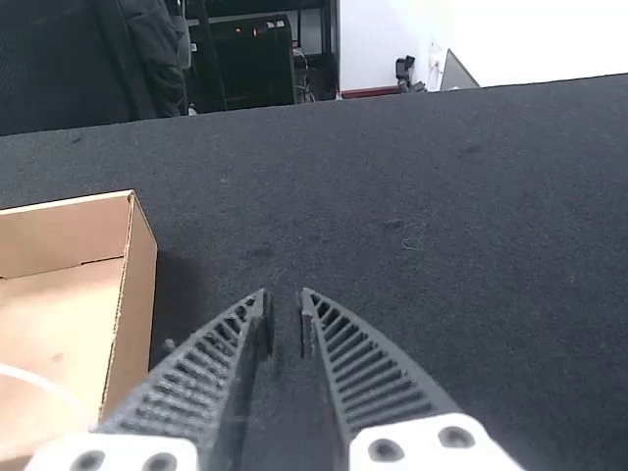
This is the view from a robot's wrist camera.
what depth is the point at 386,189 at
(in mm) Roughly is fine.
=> 305 millimeters.
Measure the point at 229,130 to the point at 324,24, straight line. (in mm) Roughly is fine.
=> 1252 millimeters.
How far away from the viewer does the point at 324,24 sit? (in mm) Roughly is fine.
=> 1455 millimeters.
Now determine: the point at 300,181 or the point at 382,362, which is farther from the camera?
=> The point at 300,181.
